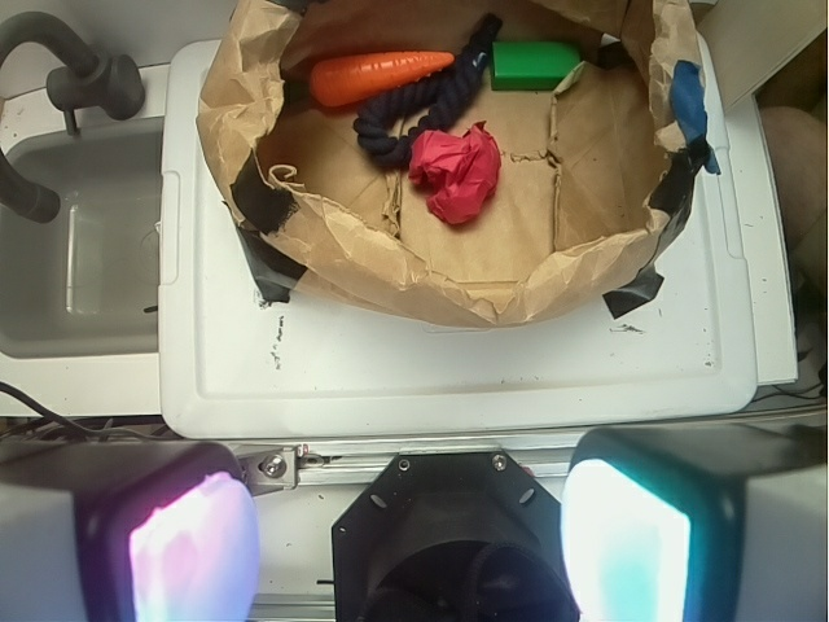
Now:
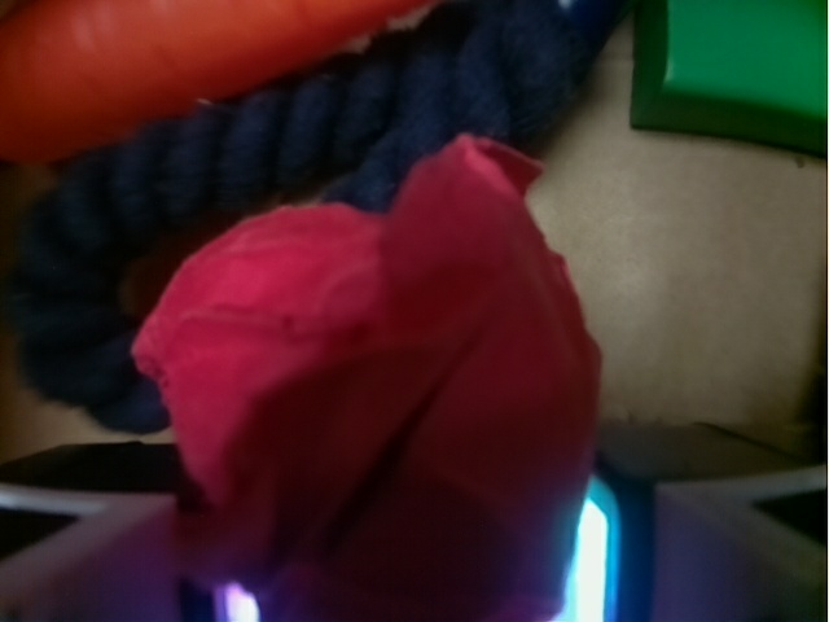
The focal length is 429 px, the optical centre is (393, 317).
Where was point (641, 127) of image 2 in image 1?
[494, 89]
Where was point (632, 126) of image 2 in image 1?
[492, 89]
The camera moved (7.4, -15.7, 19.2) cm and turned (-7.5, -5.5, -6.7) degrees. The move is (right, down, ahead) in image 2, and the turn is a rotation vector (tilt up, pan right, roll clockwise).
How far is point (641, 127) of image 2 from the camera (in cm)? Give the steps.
In image 1: (494, 89)
Lens distortion: too large to triangulate
Estimated depth ≈ 8.3 cm
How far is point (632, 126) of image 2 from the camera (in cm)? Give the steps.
In image 1: (492, 89)
Lens distortion: too large to triangulate
Estimated depth ≈ 8.4 cm
